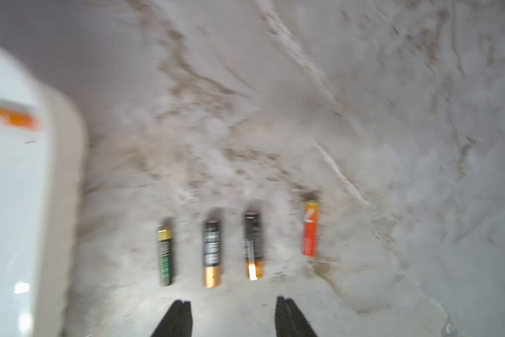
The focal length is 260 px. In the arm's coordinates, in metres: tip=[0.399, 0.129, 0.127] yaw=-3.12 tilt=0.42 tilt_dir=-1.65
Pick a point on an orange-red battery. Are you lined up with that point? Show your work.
Orange-red battery: at (312, 206)
Going straight down, the gripper lands at: (228, 224)
Error right in the image ≈ 0.066 m
Error up in the image ≈ 0.016 m
Image right, in the arm's axes = (cos(yaw), sin(yaw)) = (cos(-3.12), sin(-3.12)) = (-1.000, -0.022)
Image up, in the arm's axes = (-sin(yaw), cos(yaw)) = (0.022, -1.000)
Move = error right × image right + error up × image up = 0.066 × (-1.000, -0.022) + 0.016 × (0.022, -1.000) = (-0.066, -0.017) m
Goal = tip + move = (0.399, 0.129) + (-0.066, -0.017) = (0.333, 0.112) m
Distance to move = √((-0.066)² + (-0.017)²) = 0.068 m
Lined up (within 0.02 m)? 0.068 ≥ 0.02, so no
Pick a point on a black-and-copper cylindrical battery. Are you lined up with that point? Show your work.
Black-and-copper cylindrical battery: at (212, 230)
Going straight down, the gripper lands at: (228, 224)
Error right in the image ≈ -0.013 m
Error up in the image ≈ -0.002 m
Image right, in the arm's axes = (cos(yaw), sin(yaw)) = (cos(-3.12), sin(-3.12)) = (-1.000, -0.022)
Image up, in the arm's axes = (-sin(yaw), cos(yaw)) = (0.022, -1.000)
Move = error right × image right + error up × image up = -0.013 × (-1.000, -0.022) + (-0.002) × (0.022, -1.000) = (0.013, 0.002) m
Goal = tip + move = (0.399, 0.129) + (0.013, 0.002) = (0.412, 0.131) m
Distance to move = √(0.013² + 0.002²) = 0.013 m
Lined up (within 0.02 m)? 0.013 < 0.02, so yes
